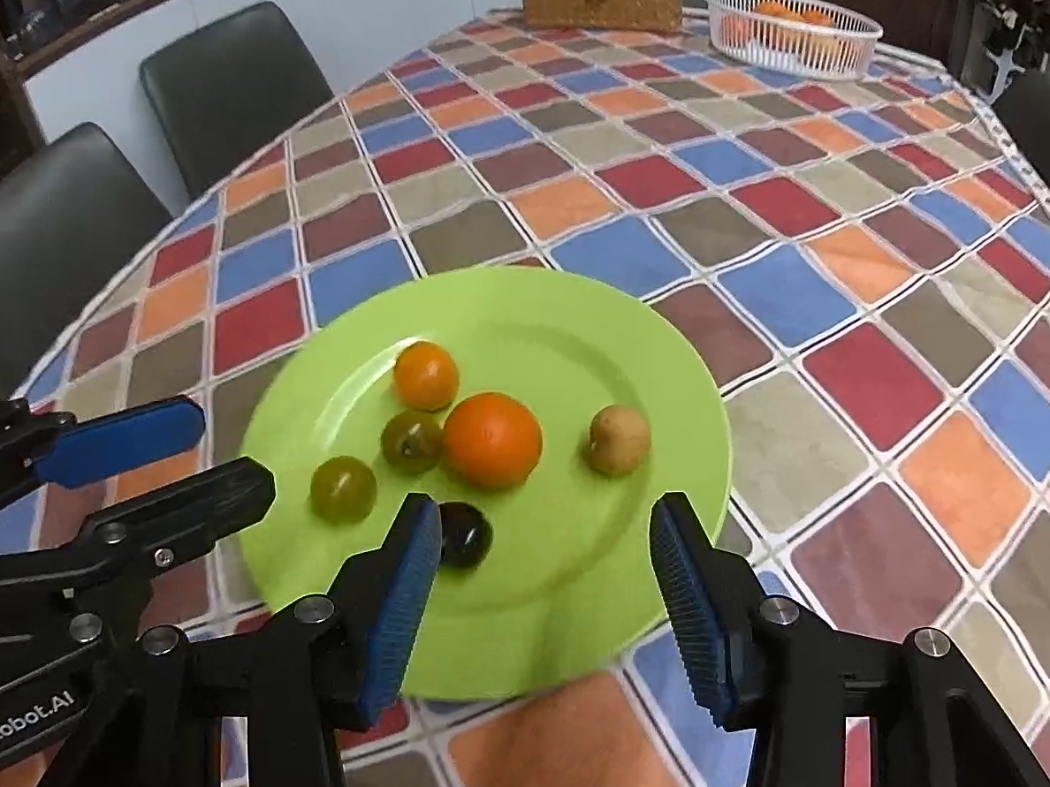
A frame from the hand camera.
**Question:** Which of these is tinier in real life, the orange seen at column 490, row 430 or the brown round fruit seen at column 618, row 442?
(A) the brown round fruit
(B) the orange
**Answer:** A

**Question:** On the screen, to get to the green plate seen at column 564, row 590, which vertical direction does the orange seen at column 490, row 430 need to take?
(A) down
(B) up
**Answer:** A

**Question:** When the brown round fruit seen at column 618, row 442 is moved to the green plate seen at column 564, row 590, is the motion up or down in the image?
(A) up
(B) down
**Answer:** B

